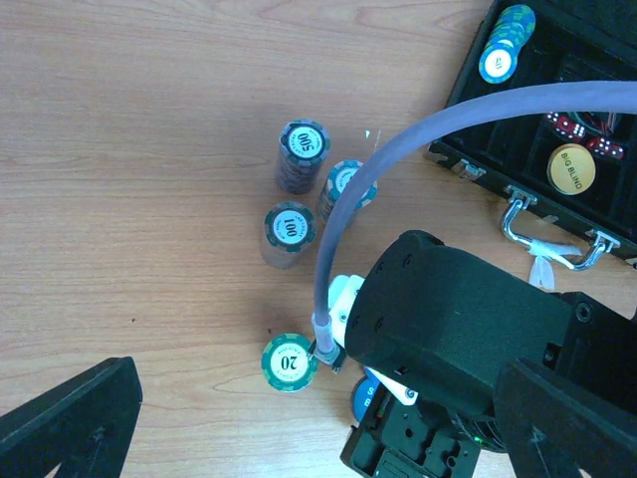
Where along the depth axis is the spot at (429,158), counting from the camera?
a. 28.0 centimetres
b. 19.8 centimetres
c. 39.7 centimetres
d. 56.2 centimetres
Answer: c
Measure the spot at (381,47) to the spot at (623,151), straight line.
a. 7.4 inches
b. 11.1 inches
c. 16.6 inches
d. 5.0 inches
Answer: b
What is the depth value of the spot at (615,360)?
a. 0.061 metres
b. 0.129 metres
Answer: b
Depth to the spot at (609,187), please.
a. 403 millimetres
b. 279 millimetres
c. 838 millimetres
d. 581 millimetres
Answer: a
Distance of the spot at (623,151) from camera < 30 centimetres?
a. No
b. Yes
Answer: a
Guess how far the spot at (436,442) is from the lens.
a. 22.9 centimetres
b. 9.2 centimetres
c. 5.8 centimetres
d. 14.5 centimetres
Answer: a
